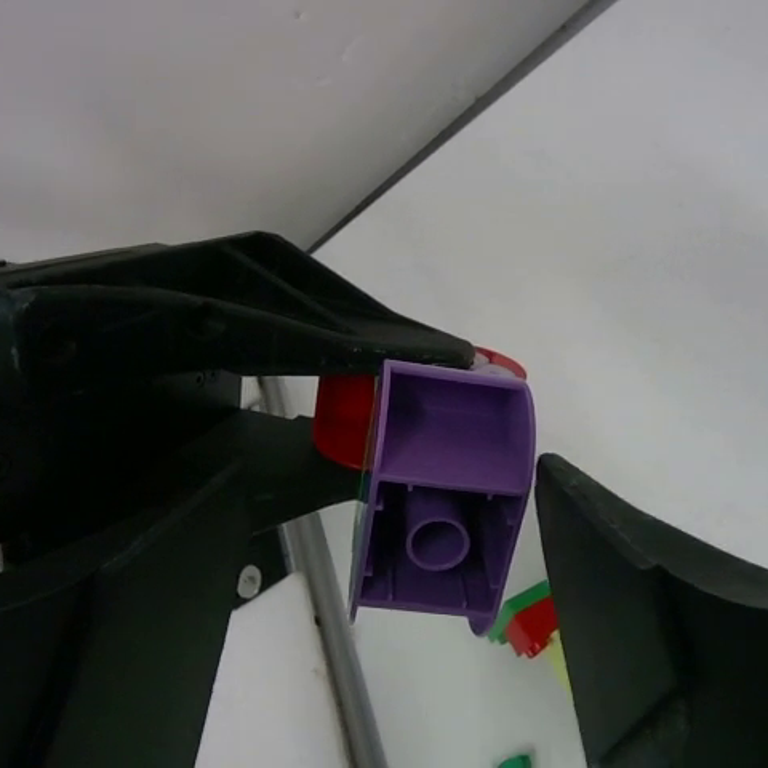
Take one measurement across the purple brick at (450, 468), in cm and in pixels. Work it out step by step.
Physical span ≈ 5.5 cm
Opposite edges: (431, 613), (463, 371)
Apparent span = √((463 − 431)² + (613 − 371)²) = 244 px
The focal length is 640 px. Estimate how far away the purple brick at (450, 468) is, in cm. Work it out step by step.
Depth = focal length × physical span / apparent span = 640 × 5.5 / 244 = 14.4 cm
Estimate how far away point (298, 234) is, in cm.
79.6
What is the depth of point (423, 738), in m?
0.448
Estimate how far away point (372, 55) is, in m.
0.653
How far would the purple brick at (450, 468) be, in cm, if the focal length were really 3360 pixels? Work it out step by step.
Depth = focal length × physical span / apparent span = 3360 × 5.5 / 244 = 75.7 cm
